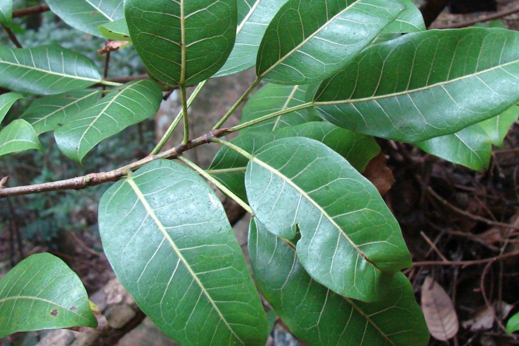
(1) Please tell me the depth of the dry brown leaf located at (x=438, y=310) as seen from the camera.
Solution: Its depth is about 22.8 in.
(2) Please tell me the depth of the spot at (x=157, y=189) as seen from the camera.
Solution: Its depth is about 12.2 in.
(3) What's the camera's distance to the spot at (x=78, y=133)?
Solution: The depth is 12.8 in.
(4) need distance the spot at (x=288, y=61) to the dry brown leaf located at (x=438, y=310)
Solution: Close to 13.5 in.
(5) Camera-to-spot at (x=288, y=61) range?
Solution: 13.1 in from the camera.
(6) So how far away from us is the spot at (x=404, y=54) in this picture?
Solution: 13.1 in from the camera.
